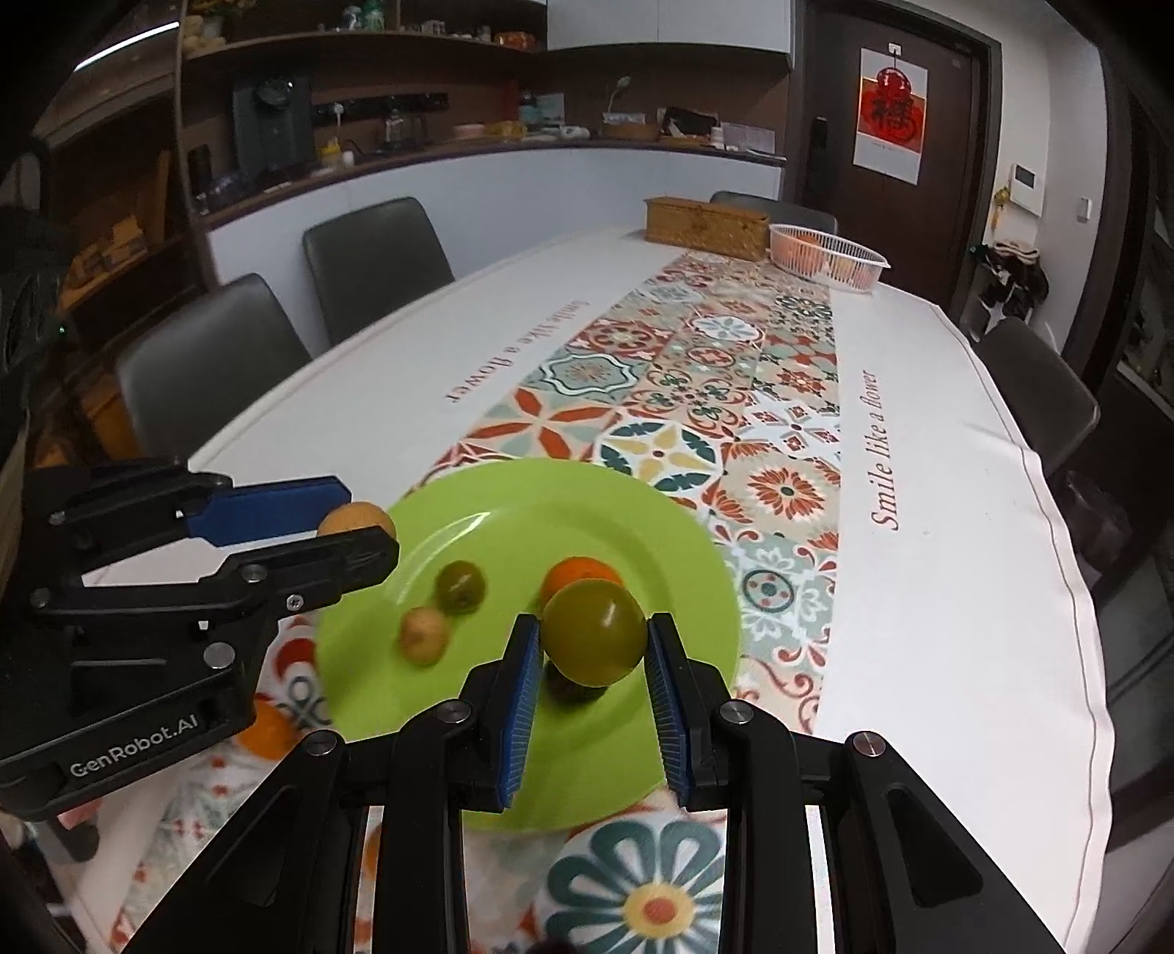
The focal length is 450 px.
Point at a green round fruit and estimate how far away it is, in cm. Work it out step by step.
Pixel: (593, 624)
Edge pixels: (563, 587), (625, 675)
Apparent size = √((625 - 563)² + (675 - 587)²) = 108 px
True size ≈ 2.7 cm
Depth = focal length · true size / apparent size = 450 · 2.7 / 108 = 11.2 cm
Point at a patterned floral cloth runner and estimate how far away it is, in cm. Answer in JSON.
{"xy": [703, 389], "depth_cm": 40.0}
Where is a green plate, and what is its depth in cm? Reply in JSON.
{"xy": [515, 518], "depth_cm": 27.4}
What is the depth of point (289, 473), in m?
0.32
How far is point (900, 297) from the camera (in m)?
0.74
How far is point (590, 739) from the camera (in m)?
0.18
